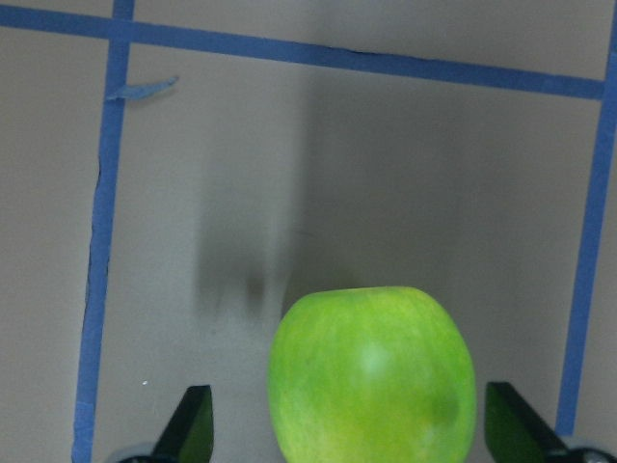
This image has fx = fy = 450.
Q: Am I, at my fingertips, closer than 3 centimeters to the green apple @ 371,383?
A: Yep.
